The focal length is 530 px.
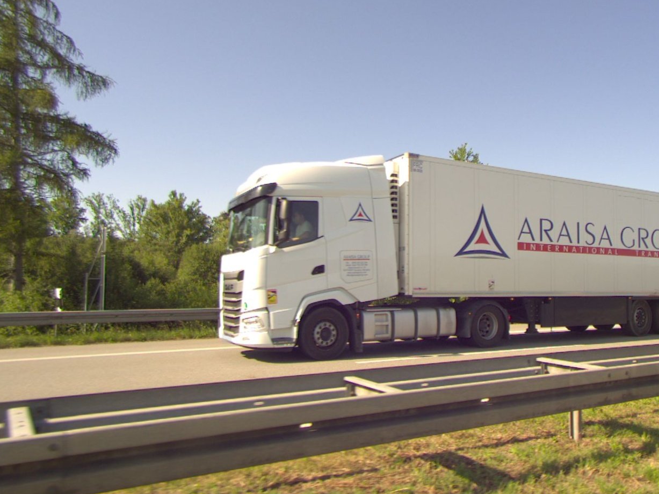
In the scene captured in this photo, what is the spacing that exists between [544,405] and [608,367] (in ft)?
5.76

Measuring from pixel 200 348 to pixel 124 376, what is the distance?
412 cm

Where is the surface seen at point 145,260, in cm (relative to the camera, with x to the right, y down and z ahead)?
(-1799, 134, 5462)

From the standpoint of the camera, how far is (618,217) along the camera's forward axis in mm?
13659

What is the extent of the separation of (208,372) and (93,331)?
8.51 metres

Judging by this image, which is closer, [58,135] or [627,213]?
[627,213]

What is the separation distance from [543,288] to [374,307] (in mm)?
4697

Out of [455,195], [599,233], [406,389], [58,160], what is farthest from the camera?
[58,160]

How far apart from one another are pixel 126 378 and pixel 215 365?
5.55ft

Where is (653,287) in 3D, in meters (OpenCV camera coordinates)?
(9.32, 1.11, 14.25)

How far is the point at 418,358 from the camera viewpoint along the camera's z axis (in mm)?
10298

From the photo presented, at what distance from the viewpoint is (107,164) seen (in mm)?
17781

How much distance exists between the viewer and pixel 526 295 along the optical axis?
40.0 feet

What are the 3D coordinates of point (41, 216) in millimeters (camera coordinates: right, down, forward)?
(-8095, -813, 16024)

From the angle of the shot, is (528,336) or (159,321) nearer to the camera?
(528,336)

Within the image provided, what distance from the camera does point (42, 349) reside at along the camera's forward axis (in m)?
13.2

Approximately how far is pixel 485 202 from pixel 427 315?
2886 millimetres

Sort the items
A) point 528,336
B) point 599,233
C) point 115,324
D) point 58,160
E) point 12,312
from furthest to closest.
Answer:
point 58,160 → point 12,312 → point 115,324 → point 599,233 → point 528,336

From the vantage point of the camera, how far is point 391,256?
1068 centimetres

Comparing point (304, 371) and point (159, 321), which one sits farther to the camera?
point (159, 321)

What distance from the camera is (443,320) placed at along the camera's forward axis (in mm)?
11071

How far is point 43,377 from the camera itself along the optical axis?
939cm

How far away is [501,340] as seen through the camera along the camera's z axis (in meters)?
13.5
